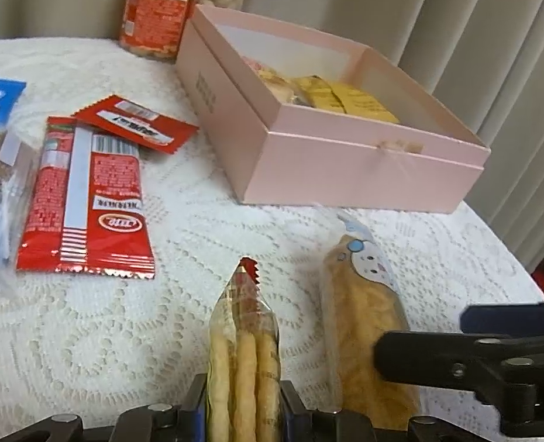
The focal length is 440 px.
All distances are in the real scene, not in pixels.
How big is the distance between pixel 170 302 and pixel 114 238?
41 mm

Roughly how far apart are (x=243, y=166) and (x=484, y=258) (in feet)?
0.679

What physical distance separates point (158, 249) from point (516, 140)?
72.3 centimetres

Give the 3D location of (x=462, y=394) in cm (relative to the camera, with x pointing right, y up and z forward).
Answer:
(10.2, -8.7, 19.9)

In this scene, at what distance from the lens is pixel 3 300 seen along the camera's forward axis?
157mm

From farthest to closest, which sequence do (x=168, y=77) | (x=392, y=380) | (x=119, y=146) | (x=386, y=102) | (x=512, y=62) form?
1. (x=512, y=62)
2. (x=386, y=102)
3. (x=168, y=77)
4. (x=119, y=146)
5. (x=392, y=380)

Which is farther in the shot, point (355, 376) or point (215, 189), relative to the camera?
point (215, 189)

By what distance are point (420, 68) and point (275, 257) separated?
1.427 ft

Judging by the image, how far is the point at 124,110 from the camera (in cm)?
29.2

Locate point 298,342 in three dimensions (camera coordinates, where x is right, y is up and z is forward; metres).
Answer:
(0.013, -0.056, 0.194)

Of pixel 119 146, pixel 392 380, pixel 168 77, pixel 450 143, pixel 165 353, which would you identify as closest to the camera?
pixel 392 380

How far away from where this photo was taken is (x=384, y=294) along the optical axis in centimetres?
18.7

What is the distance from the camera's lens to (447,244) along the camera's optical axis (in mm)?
316

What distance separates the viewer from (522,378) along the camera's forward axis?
0.095m

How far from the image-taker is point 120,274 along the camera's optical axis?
7.33 inches

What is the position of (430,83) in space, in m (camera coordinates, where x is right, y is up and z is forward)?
(0.218, 0.196, 0.554)

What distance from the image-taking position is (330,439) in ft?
0.299

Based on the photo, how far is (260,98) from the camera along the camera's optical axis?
24.3cm

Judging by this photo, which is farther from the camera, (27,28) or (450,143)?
(27,28)

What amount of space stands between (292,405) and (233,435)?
1.8cm

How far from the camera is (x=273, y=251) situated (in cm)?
23.9

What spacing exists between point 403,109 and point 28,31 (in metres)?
0.401

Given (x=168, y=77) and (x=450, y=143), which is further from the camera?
(x=168, y=77)
